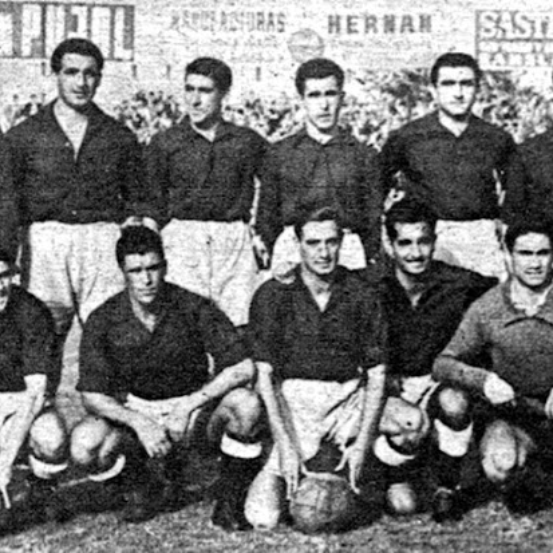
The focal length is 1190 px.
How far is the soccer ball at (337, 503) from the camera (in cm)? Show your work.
Endpoints: (288, 510), (375, 510)
Real span ~ 27.2 cm
Span in the image = 375 - 288 = 87 px
Depth = focal length * real span / span in the image = 1190 * 27.2 / 87 = 372.0 cm
